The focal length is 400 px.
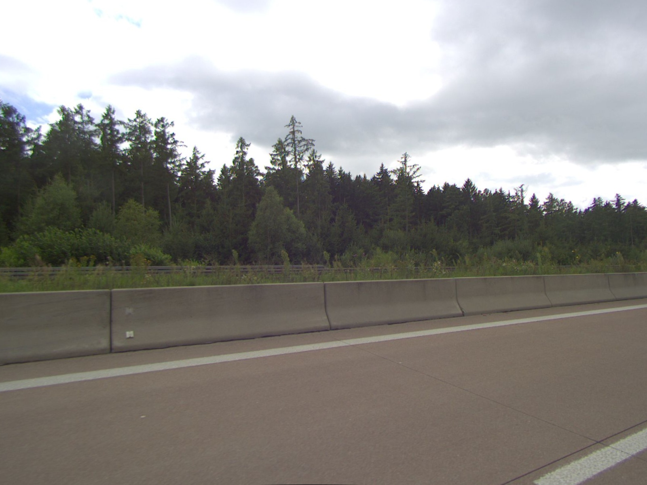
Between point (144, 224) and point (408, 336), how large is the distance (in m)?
36.6

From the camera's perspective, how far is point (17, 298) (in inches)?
193

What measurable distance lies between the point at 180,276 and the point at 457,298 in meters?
6.08

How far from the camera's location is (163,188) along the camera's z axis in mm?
76542

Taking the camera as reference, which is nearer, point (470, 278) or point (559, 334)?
point (559, 334)

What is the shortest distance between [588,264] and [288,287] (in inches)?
449

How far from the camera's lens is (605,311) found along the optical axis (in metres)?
9.84

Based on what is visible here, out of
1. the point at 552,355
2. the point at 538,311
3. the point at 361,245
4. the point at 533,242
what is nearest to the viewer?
the point at 552,355

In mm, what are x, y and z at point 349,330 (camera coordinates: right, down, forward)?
(435, 1464, 6874)

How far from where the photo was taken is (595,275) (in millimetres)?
12572

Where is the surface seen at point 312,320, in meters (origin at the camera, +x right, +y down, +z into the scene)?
(-0.20, 1.31, 6.95)

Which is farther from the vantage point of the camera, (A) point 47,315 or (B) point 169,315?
(B) point 169,315

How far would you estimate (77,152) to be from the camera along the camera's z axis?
6567 centimetres

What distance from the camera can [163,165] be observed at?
72.2 metres

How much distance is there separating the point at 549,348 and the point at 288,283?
4179 mm

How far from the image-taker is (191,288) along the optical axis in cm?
603

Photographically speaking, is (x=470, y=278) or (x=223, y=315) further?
(x=470, y=278)

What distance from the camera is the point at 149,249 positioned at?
25750 millimetres

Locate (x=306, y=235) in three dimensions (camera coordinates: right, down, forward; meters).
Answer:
(-2.04, -0.84, 46.32)

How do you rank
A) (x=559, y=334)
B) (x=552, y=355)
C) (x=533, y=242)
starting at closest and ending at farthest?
(x=552, y=355) → (x=559, y=334) → (x=533, y=242)

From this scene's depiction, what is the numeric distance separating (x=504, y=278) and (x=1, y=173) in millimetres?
78785

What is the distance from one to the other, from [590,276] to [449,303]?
635cm

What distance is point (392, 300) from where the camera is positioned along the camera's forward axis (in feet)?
26.7
